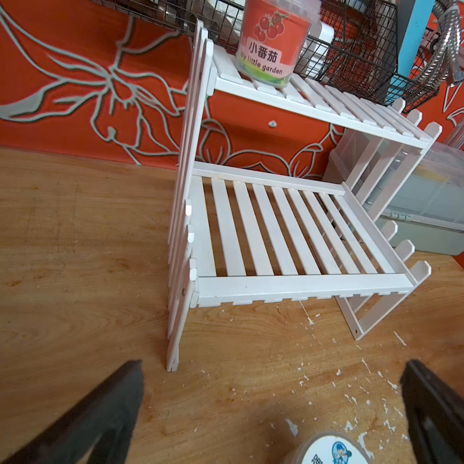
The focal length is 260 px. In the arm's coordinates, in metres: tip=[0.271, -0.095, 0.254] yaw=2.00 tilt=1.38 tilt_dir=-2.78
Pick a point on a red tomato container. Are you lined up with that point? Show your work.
Red tomato container: pixel (271, 40)
Where the gripper would land, going straight down: below the image
Gap right in the image ≈ -0.023 m
Gap up in the image ≈ 0.217 m
Image right, in the arm's axes = (cos(yaw), sin(yaw)) = (cos(2.00), sin(2.00)) = (-0.416, 0.909)
Image up, in the arm's axes = (-sin(yaw), cos(yaw)) = (-0.909, -0.416)
Move = gap right × image right + gap up × image up = -0.023 × (-0.416, 0.909) + 0.217 × (-0.909, -0.416) = (-0.188, -0.111) m
New position = tip + move = (0.271, -0.095) + (-0.188, -0.111) = (0.083, -0.206) m
Distance to move = √((-0.188)² + (-0.111)²) = 0.218 m
Lined up (within 0.02 m)? 0.218 ≥ 0.02, so no
